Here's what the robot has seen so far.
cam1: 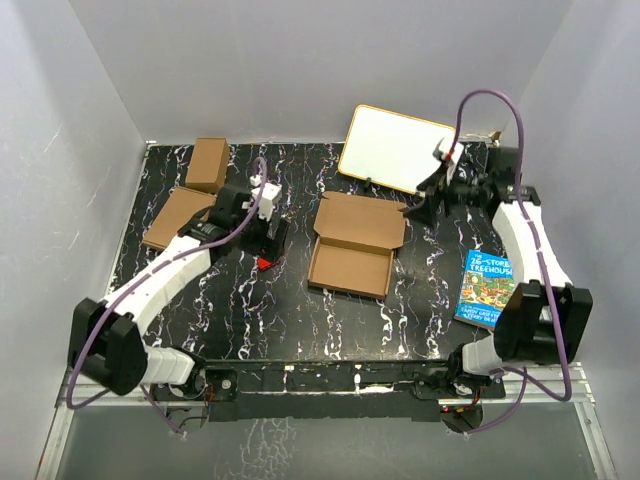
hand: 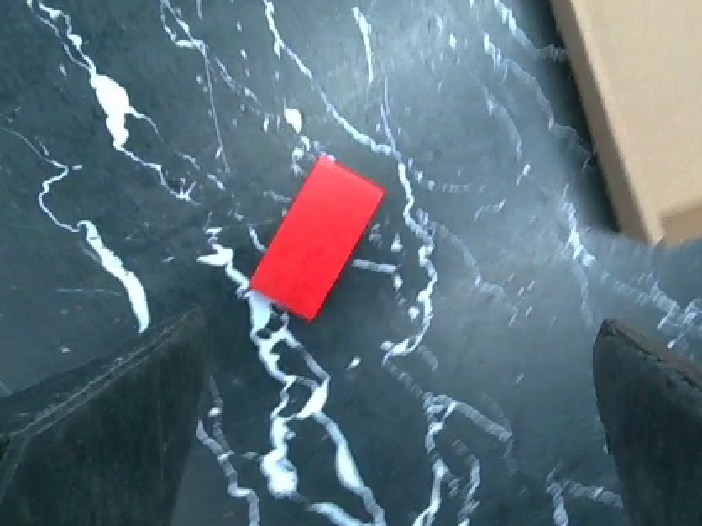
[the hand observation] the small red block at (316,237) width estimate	0.029 m.
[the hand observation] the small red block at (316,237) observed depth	0.251 m.
